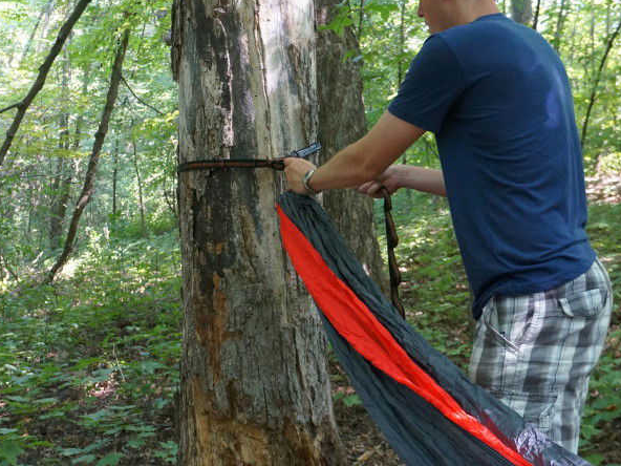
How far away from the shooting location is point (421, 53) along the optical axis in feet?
6.81

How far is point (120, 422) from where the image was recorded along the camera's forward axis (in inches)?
188

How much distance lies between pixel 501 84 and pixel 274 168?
102 cm

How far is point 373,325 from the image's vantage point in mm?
2326

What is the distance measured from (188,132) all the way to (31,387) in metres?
2.76

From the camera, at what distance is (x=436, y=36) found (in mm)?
2054

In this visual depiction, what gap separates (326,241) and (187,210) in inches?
25.4

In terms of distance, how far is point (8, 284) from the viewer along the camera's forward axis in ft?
35.7

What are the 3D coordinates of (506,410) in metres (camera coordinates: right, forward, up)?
(0.56, 2.08, -0.50)

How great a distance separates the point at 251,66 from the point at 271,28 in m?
0.18

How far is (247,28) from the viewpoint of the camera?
9.17 ft

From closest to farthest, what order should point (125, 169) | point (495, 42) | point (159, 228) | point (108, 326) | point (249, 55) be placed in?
point (495, 42)
point (249, 55)
point (108, 326)
point (159, 228)
point (125, 169)

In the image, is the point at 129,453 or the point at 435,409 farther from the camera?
the point at 129,453

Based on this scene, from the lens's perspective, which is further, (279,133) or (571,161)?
(279,133)

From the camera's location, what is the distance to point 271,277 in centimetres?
283

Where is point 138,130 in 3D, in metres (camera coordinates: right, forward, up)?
(-2.55, 10.73, 1.52)

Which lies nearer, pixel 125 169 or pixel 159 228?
pixel 159 228

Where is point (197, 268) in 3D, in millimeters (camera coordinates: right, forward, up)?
(-449, 2889, -139)

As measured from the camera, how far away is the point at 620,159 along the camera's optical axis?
13181 millimetres

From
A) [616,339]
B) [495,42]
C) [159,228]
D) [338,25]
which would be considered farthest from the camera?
[159,228]

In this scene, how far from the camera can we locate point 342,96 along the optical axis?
688cm

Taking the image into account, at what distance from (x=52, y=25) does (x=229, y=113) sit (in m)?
23.3

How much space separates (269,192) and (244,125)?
0.28 m
